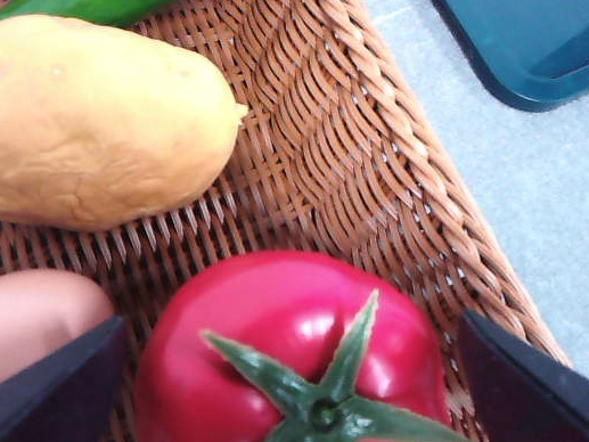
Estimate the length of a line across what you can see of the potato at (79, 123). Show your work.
True span ~ 6.2 cm
Endpoints: (65, 228), (93, 24)
Span in the image = sqrt((93 - 65)**2 + (228 - 24)**2) = 206 px
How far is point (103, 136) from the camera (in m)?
0.144
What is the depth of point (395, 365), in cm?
11.9
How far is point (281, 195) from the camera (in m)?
0.201
